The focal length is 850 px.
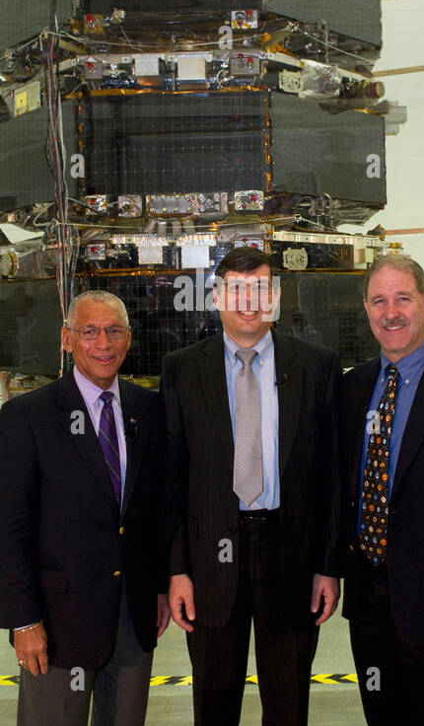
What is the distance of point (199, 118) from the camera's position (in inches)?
194

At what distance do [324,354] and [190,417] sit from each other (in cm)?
49

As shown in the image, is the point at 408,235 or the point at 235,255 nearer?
the point at 235,255

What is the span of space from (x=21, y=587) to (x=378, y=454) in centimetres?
116

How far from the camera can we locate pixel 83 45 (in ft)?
16.3

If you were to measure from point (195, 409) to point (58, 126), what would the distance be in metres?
2.76

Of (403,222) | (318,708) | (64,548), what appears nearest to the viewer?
(64,548)

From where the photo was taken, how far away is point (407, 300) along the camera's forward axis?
2.54 meters

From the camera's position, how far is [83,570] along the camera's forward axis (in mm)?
2636

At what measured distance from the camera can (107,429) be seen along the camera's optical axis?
272cm

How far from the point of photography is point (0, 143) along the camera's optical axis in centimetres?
543

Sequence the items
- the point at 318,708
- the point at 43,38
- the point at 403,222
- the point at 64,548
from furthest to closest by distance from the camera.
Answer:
the point at 403,222 → the point at 43,38 → the point at 318,708 → the point at 64,548

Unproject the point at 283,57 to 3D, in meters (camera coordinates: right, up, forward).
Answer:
(0.43, 1.83, 5.04)

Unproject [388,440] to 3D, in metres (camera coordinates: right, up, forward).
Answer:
(0.55, -0.24, 2.63)

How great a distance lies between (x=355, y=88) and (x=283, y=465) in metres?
3.46

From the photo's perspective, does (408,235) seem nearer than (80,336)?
No

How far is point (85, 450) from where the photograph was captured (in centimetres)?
263

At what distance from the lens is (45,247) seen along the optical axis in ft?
16.6

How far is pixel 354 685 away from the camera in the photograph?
163 inches

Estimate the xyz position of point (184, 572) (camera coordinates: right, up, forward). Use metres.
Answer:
(-0.09, -0.67, 2.73)

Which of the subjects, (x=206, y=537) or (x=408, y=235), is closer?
(x=206, y=537)

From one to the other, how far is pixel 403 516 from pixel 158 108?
3181mm

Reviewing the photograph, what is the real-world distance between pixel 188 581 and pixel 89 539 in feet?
1.15
